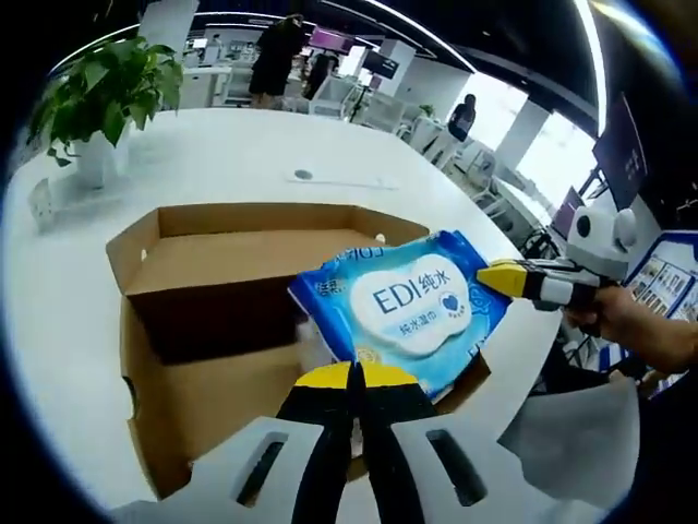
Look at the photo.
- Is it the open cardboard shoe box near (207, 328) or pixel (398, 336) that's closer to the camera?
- pixel (398, 336)
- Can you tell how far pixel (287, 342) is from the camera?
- approx. 8.9 in
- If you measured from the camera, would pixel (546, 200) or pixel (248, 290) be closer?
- pixel (248, 290)
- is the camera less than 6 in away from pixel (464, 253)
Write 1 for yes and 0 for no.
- 0
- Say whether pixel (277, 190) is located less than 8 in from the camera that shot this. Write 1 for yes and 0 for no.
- 0
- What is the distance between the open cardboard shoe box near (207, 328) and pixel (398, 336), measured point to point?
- approx. 6.4 in
